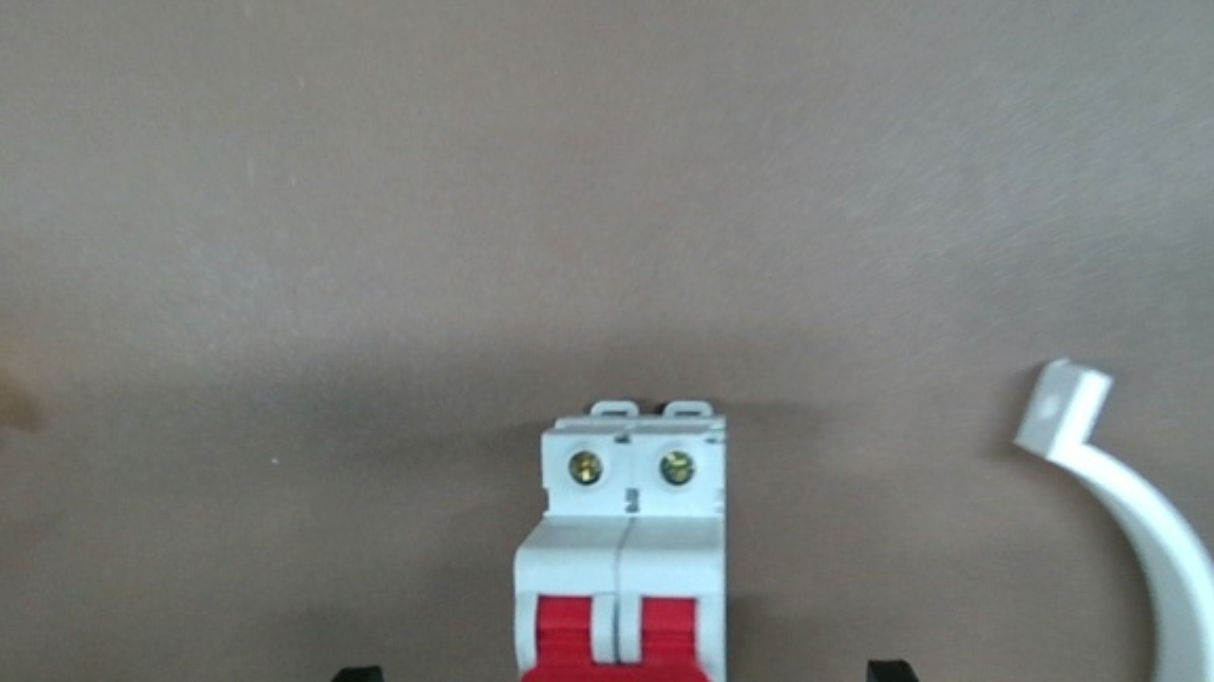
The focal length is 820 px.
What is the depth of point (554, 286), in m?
0.20
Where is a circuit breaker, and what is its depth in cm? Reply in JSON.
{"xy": [621, 569], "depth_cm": 14.1}
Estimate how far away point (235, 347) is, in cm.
20.4
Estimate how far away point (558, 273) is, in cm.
19.7
